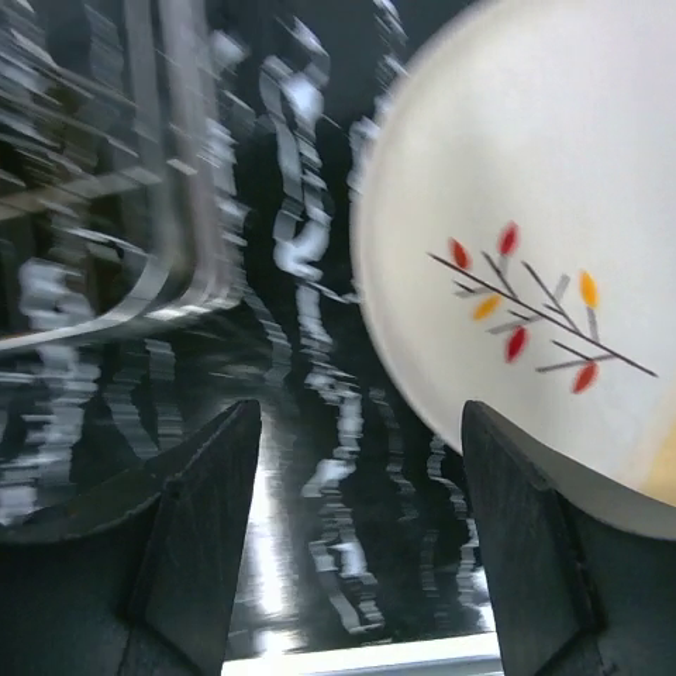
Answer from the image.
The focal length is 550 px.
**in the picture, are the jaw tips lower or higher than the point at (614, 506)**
Higher

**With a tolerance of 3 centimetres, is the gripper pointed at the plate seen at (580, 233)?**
No

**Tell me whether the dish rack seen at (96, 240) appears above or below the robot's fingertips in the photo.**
Above

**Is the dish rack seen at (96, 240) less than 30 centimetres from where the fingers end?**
Yes

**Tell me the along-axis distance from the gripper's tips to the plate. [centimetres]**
8.5 centimetres

